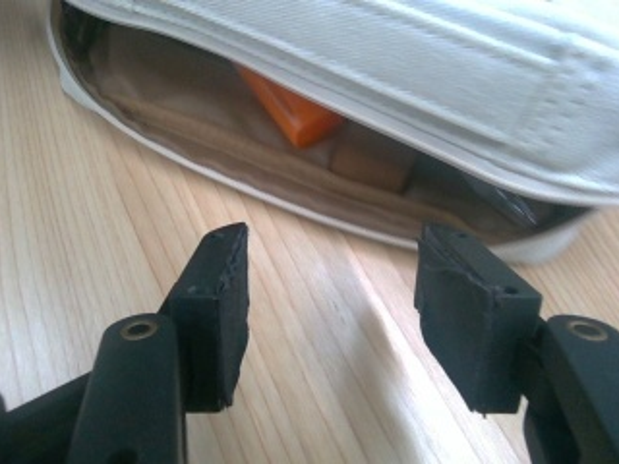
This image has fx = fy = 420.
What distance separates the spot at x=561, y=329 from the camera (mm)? 67mm
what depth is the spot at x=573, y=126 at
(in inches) 3.9in
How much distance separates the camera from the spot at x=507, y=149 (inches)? 4.2in
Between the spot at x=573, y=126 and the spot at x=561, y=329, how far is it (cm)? 5.7cm
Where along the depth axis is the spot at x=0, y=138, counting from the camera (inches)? 6.2in
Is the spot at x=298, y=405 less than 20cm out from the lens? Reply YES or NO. YES
